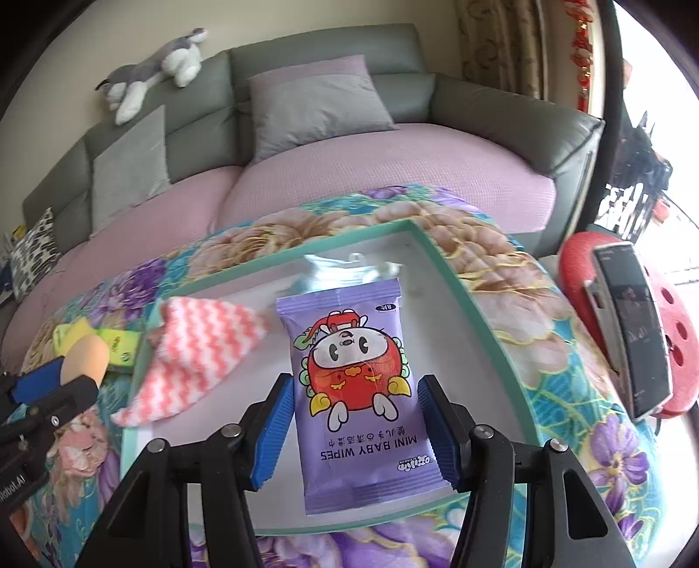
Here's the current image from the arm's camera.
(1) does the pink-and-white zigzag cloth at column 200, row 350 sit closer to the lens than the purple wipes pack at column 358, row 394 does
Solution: no
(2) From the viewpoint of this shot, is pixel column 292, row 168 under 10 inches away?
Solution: no
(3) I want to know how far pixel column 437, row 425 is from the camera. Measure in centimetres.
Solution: 8.6 centimetres from the camera.
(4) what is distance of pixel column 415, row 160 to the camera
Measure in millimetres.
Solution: Pixel column 415, row 160 sits about 466 millimetres away.
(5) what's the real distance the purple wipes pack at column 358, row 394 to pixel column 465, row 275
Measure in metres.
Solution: The distance is about 0.169 metres.
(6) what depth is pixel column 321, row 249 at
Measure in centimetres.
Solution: Pixel column 321, row 249 sits about 25.4 centimetres away.
